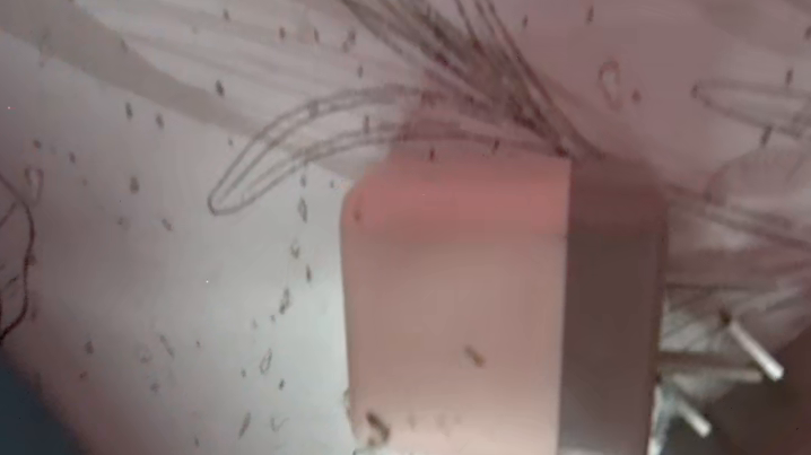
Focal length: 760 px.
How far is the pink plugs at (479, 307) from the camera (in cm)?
10.5
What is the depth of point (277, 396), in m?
0.148
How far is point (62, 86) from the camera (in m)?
0.134
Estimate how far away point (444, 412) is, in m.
0.113
